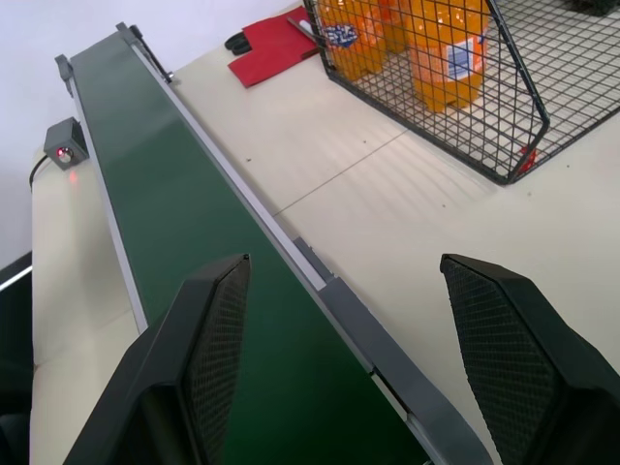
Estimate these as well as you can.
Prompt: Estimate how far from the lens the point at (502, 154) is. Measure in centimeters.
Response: about 30.3 centimeters

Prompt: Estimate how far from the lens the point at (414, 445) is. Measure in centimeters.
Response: about 13.6 centimeters

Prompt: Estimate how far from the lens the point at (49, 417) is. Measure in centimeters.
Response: about 29.1 centimeters

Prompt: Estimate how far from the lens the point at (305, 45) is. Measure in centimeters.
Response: about 50.6 centimeters

